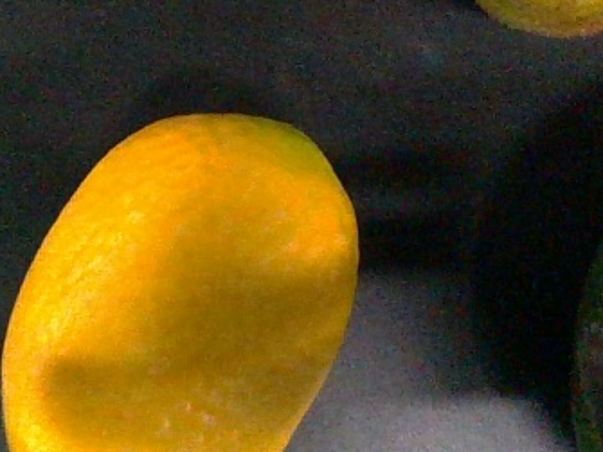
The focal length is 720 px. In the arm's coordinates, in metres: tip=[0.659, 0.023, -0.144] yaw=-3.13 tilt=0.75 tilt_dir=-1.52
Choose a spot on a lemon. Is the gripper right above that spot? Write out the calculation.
Lemon: at (177, 323)
Going straight down, the gripper lands at: (275, 350)
Gap right in the picture ≈ -0.015 m
Gap up in the picture ≈ 0.003 m
Picture right, in the arm's axes = (cos(yaw), sin(yaw)) = (cos(-3.13), sin(-3.13)) = (-1.000, -0.012)
Picture up, in the arm's axes = (-sin(yaw), cos(yaw)) = (0.012, -1.000)
Move = gap right × picture right + gap up × picture up = -0.015 × (-1.000, -0.012) + 0.003 × (0.012, -1.000) = (0.015, -0.003) m
New position = tip + move = (0.659, 0.023) + (0.015, -0.003) = (0.674, 0.020) m
Length of the move = √(0.015² + (-0.003)²) = 0.015 m
Lined up (within 0.02 m)? 0.015 < 0.02, so yes
